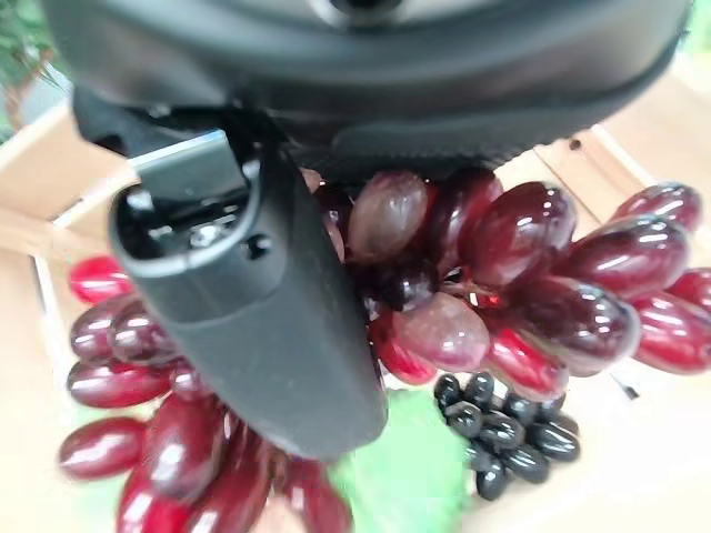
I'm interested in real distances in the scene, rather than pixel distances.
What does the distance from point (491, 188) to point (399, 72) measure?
0.05m

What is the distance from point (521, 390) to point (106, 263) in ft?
0.42

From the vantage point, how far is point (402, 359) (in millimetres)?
90

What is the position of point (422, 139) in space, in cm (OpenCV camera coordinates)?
(1.3, -2.4, 6.2)

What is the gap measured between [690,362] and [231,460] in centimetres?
12.0

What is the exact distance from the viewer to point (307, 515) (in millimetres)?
118

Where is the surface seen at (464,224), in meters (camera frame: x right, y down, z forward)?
(0.027, -0.011, 0.082)

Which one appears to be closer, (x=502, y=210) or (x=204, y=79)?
(x=204, y=79)

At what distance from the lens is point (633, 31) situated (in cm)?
4.3

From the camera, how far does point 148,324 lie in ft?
0.27

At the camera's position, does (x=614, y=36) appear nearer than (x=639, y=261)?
Yes

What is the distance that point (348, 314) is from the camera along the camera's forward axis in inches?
2.80

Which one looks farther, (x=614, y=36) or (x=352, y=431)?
(x=352, y=431)

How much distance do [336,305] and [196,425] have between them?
4.9 centimetres

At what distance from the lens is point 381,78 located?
46mm

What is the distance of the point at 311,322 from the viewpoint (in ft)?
0.20

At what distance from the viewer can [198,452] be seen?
80mm

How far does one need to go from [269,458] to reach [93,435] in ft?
0.16

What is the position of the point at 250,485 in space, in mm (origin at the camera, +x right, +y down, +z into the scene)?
(-27, 58, 91)

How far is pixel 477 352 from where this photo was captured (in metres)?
0.08
